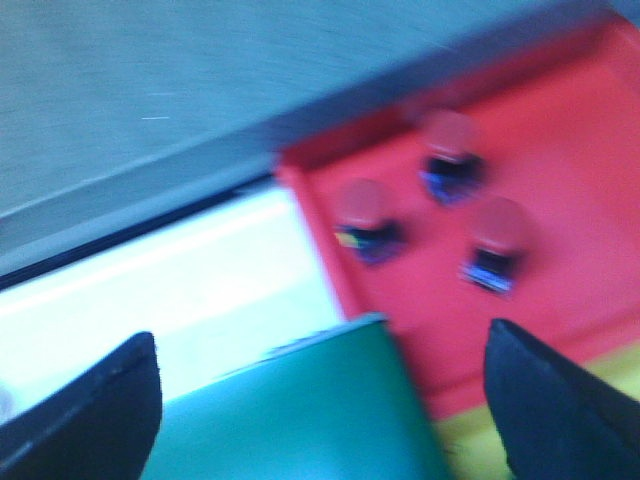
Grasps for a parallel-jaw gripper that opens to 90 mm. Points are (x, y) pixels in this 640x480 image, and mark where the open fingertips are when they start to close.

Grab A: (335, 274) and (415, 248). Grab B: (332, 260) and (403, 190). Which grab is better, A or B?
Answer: B

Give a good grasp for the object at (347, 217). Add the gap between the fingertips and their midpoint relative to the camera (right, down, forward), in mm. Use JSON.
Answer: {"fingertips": [[327, 233], [404, 214]], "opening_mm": 58, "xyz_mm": [30, -4, 353]}

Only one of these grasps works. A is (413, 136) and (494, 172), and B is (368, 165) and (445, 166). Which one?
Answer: A

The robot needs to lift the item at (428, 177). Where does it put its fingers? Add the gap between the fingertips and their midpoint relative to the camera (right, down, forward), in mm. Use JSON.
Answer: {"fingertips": [[410, 158], [491, 158]], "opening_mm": 58, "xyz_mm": [94, -53, 366]}

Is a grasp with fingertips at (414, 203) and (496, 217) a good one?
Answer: No

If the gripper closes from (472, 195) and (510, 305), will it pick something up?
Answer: Yes

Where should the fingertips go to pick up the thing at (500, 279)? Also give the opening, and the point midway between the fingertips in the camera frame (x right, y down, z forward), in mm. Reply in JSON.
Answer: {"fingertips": [[452, 236], [541, 255]], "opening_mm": 56, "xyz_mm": [114, 11, 326]}

